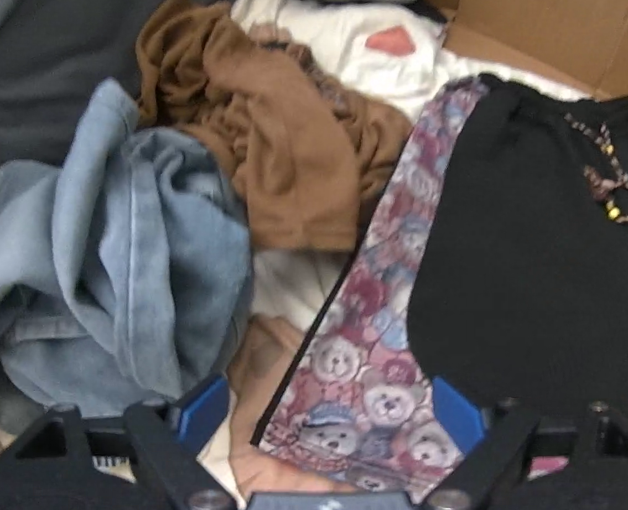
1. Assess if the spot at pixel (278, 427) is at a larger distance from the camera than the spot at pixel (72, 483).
Yes.
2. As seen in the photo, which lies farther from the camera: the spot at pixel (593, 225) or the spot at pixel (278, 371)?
The spot at pixel (593, 225).
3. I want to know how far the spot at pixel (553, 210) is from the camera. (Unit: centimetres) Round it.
Around 38 centimeters.
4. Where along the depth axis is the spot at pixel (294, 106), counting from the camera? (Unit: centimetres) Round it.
Around 31 centimeters.
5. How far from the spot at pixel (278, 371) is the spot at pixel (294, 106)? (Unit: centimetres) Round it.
Around 21 centimeters.
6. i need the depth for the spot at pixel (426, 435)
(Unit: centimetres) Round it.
Around 27 centimeters.
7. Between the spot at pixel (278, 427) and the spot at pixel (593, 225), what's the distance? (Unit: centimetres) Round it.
Around 38 centimeters.
